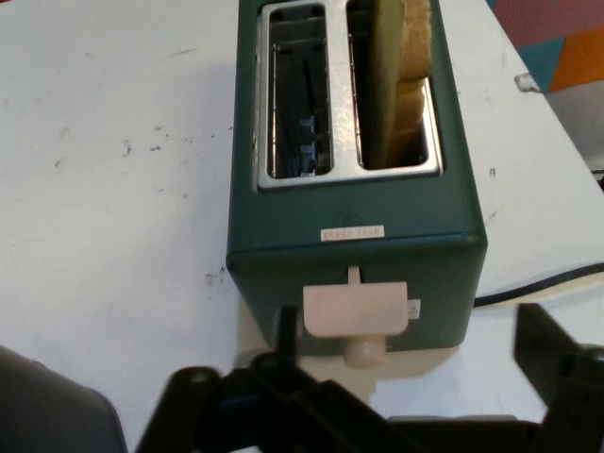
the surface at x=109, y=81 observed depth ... 594 millimetres
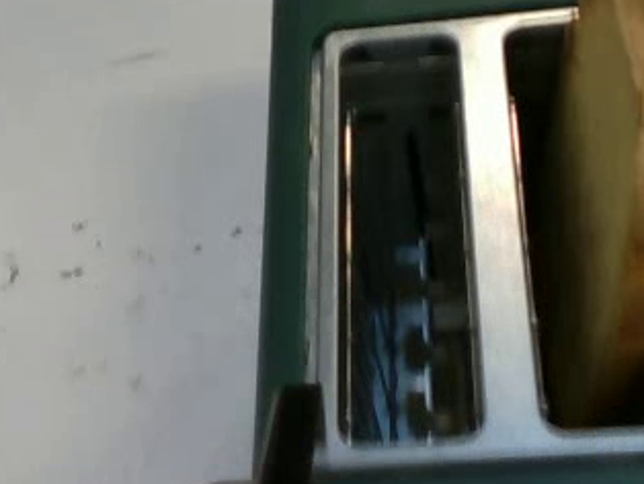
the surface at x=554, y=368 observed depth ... 365 millimetres
